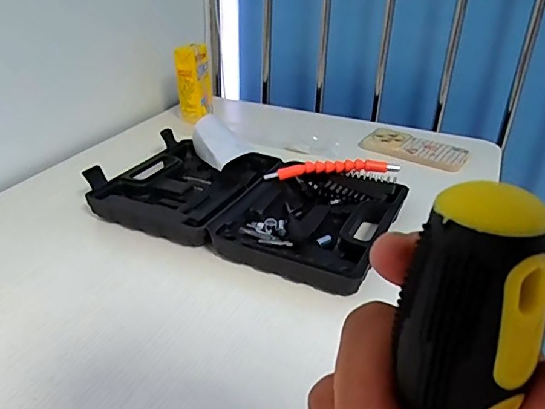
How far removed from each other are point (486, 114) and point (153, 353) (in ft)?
2.844

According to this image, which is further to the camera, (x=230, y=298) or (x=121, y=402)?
(x=230, y=298)

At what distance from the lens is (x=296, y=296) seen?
470mm

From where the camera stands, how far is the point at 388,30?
936mm

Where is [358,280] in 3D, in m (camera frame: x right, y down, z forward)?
(0.081, 0.071, 0.450)

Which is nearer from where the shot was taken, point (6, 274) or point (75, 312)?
point (75, 312)

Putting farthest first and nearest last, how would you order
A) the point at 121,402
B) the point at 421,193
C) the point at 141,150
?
the point at 141,150
the point at 421,193
the point at 121,402

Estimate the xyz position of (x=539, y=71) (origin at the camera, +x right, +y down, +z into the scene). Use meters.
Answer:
(0.563, -0.280, 1.013)

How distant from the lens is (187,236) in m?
0.514

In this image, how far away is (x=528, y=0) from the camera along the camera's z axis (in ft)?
2.780

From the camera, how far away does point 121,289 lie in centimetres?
46.6

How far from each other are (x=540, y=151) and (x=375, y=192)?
78.8cm

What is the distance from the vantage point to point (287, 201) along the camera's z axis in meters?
0.604

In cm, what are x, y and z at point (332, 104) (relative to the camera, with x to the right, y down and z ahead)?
(13.0, -21.7, 104.2)

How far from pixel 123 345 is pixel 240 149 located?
340 millimetres

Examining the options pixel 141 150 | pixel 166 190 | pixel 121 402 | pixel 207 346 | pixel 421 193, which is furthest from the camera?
pixel 141 150

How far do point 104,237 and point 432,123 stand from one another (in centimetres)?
71.6

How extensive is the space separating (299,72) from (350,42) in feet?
0.494

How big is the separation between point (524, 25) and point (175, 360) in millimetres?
870

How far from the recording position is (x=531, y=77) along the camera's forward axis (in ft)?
3.385

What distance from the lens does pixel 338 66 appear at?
100.2cm

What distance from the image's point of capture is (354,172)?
62.1 cm

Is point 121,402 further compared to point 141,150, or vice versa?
point 141,150
